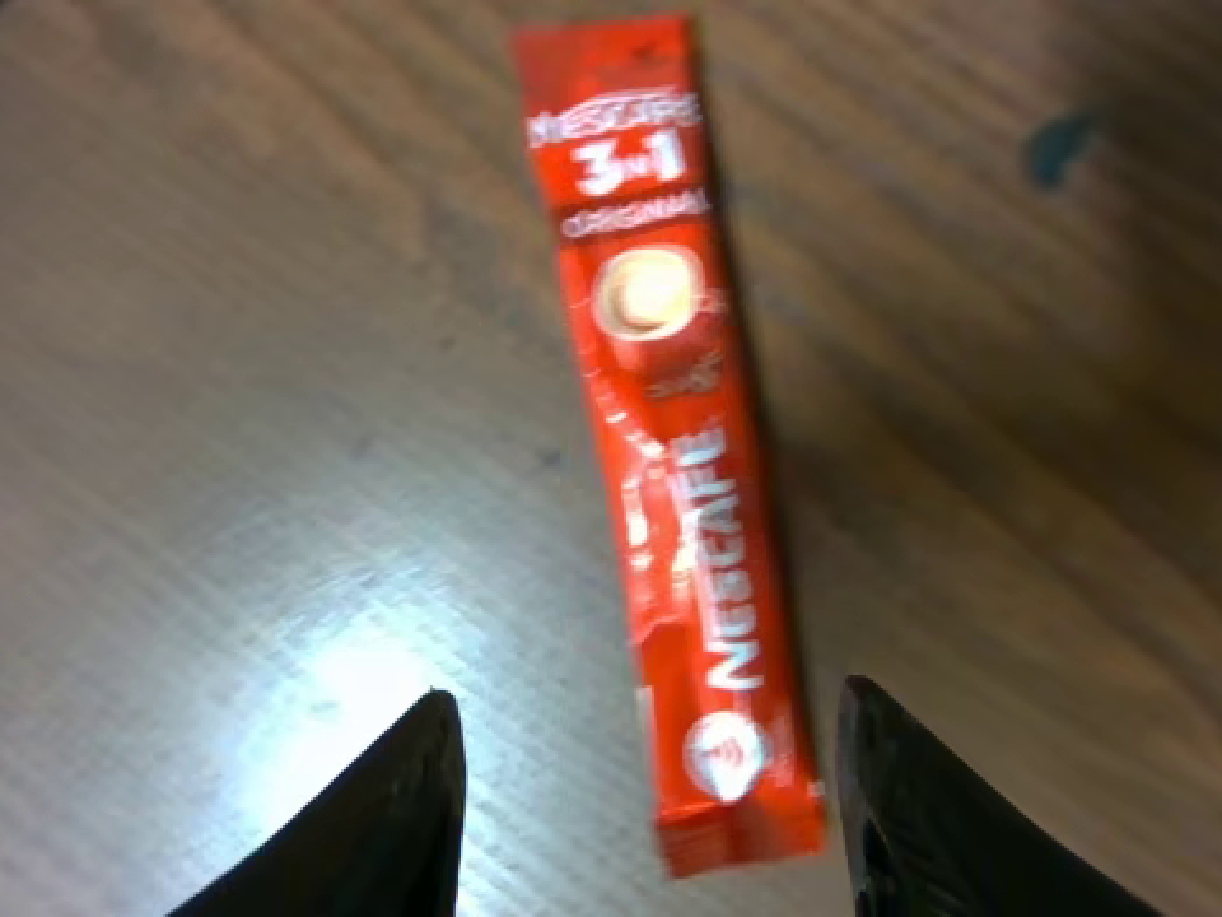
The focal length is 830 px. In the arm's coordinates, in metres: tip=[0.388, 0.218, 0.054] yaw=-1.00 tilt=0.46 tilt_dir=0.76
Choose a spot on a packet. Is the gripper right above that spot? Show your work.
Packet: at (609, 75)
Where the gripper would land: (664, 649)
Offset right in the picture ≈ -0.012 m
Offset up in the picture ≈ 0.107 m
Picture right, in the arm's axes = (cos(yaw), sin(yaw)) = (cos(-1.00), sin(-1.00)) = (0.540, -0.841)
Picture up, in the arm's axes = (-sin(yaw), cos(yaw)) = (0.841, 0.540)
Move = offset right × picture right + offset up × picture up = -0.012 × (0.540, -0.841) + 0.107 × (0.841, 0.540) = (0.084, 0.068) m
Target = tip + move = (0.388, 0.218) + (0.084, 0.068) = (0.472, 0.286) m
Length of the move = √(0.084² + 0.068²) = 0.108 m
Lined up (within 0.02 m)? 0.108 ≥ 0.02, so no
